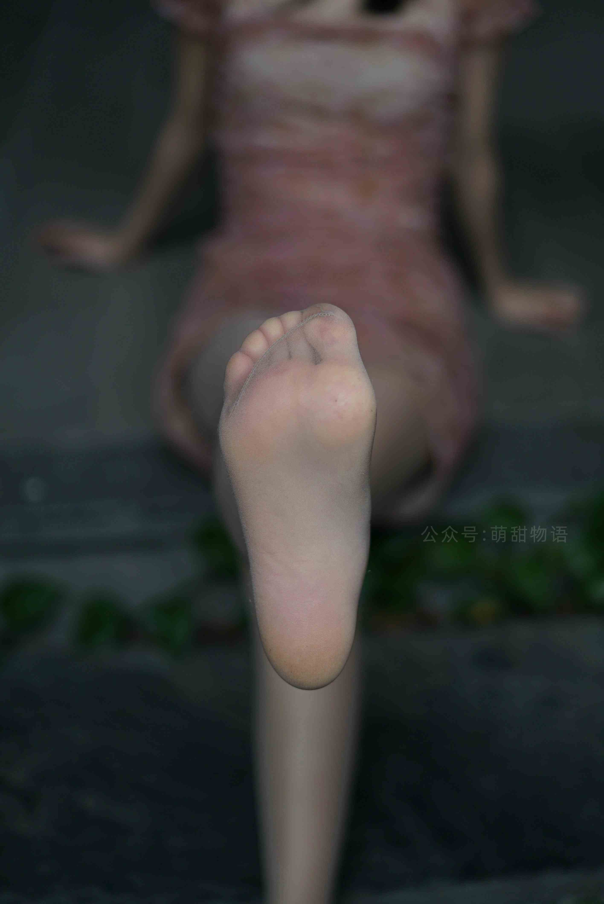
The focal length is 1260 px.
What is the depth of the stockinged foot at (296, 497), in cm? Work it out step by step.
Endpoints: (299, 311), (299, 689)
Real span ~ 22.9 cm
Span in pixels = 689 - 311 = 378 px
Depth = focal length * real span / span in pixels = 1260 * 22.9 / 378 = 76.3 cm
